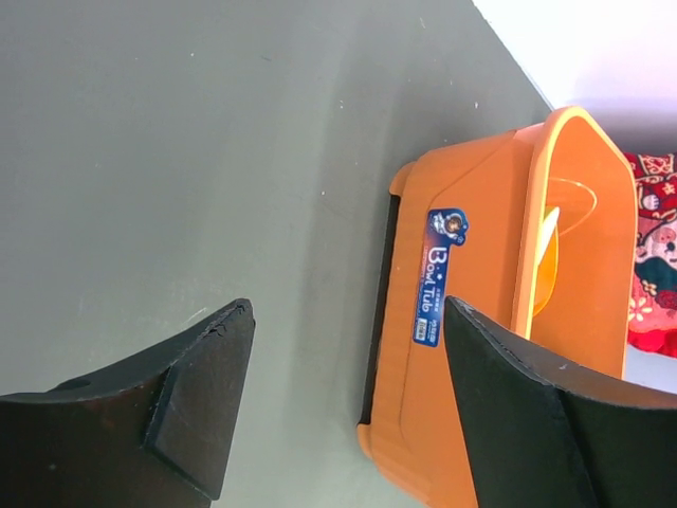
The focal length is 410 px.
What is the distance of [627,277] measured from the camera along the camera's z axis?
47.2 centimetres

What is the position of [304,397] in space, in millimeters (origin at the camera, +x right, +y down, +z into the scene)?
(-35, 127, 366)

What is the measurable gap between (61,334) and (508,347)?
0.252 m

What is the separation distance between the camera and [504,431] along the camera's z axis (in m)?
0.091

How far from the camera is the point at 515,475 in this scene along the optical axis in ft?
0.279

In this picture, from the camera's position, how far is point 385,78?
0.419 m

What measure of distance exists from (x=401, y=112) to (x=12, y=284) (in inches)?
14.37

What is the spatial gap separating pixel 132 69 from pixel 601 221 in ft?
1.671

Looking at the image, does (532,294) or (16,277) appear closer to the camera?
(16,277)

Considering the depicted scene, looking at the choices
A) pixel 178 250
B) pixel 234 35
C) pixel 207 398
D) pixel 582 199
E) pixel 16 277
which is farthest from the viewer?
pixel 582 199

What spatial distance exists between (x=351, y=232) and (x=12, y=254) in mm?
258

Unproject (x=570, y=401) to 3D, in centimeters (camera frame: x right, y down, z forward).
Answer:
(3.5, 2.3, 6.4)

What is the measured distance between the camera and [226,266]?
0.310m

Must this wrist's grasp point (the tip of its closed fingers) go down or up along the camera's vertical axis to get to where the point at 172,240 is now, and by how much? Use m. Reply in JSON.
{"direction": "up", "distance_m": 0.029}

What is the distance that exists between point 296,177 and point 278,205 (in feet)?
0.101

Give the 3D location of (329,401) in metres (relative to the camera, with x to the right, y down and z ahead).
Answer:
(-0.014, 0.138, 0.388)

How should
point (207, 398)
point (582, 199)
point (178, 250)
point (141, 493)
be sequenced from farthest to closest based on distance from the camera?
point (582, 199), point (178, 250), point (207, 398), point (141, 493)

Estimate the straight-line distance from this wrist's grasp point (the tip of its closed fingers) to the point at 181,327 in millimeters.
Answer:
184

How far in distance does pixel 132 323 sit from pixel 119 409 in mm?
228

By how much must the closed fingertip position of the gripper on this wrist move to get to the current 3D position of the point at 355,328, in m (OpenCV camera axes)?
(0.011, 0.053, 0.257)

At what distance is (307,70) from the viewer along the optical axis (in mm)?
353

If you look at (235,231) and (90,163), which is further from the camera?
(235,231)

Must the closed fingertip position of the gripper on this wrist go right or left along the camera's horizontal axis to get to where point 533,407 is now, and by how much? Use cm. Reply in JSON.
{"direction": "right", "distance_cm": 3.4}

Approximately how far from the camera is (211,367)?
106 millimetres

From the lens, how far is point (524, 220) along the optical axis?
296 mm

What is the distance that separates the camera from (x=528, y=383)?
0.257 ft
